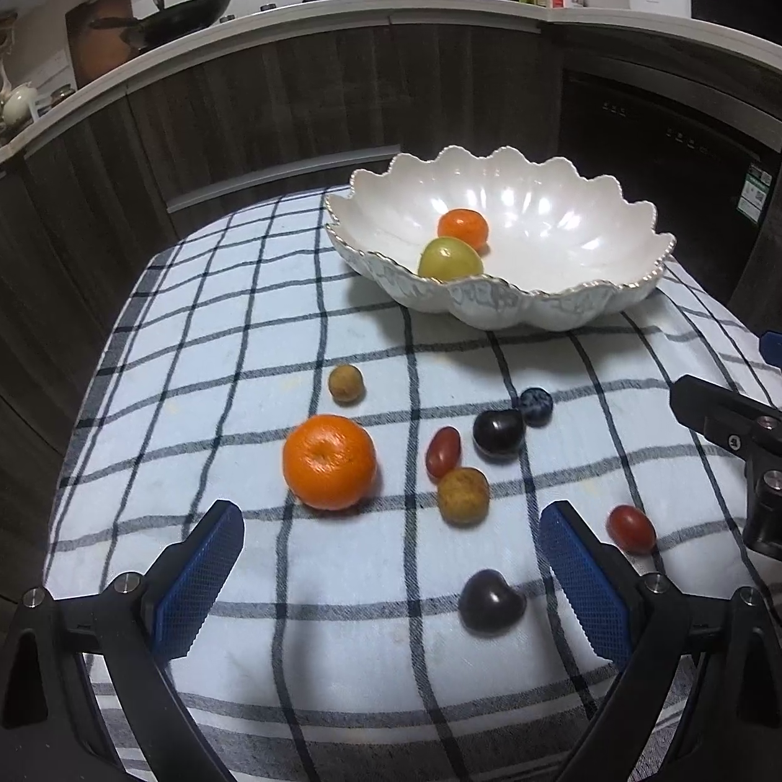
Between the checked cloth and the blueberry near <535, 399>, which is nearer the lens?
The checked cloth.
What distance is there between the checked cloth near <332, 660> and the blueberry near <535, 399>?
171 mm.
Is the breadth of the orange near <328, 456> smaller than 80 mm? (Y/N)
Y.
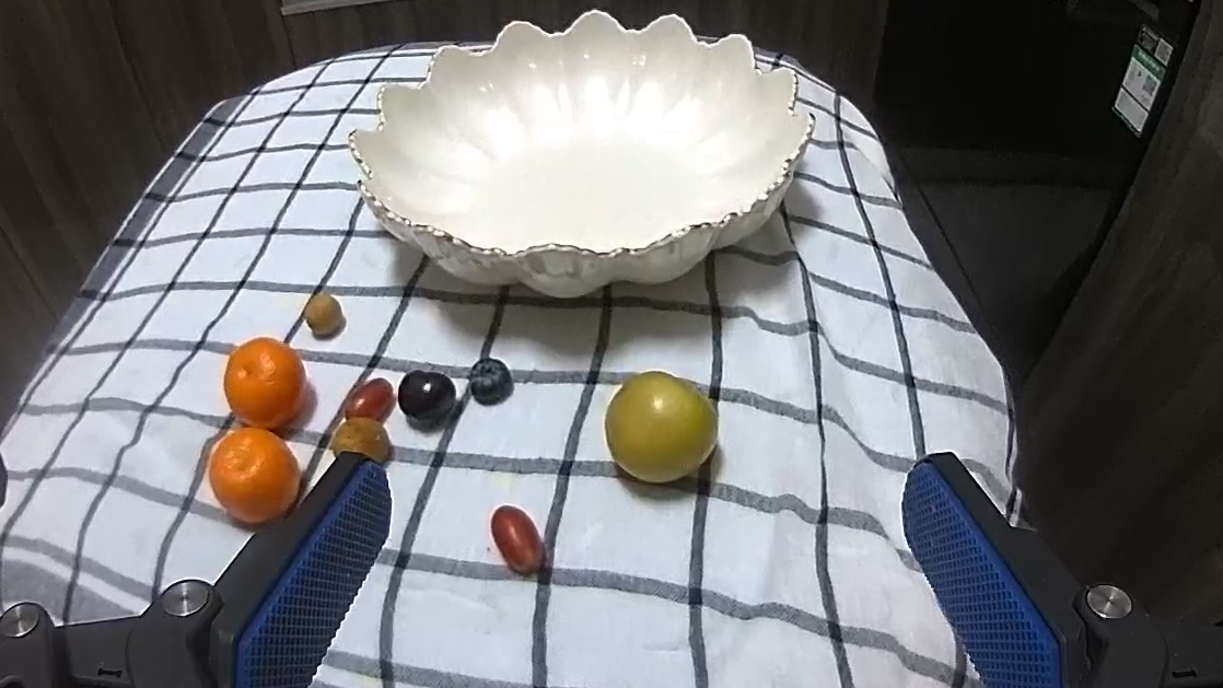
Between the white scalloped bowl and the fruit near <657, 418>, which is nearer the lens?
The fruit.
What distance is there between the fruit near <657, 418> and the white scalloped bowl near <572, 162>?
247 mm.
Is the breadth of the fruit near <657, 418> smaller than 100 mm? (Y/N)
Y.
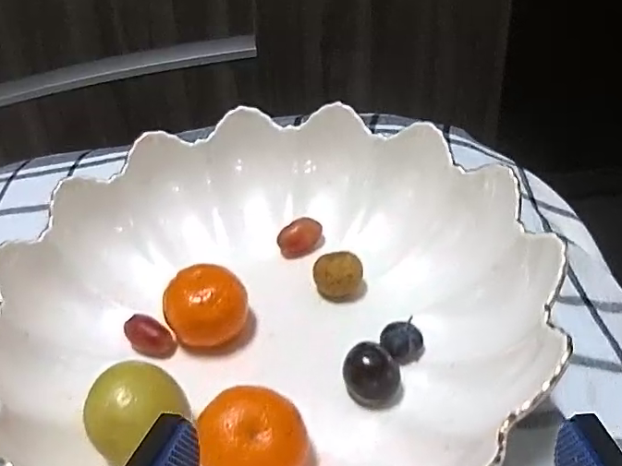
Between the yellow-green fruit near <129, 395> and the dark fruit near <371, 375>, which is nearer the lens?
The yellow-green fruit.
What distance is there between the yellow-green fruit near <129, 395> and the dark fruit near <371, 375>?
106 mm.
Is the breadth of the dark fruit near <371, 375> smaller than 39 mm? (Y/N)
Y.
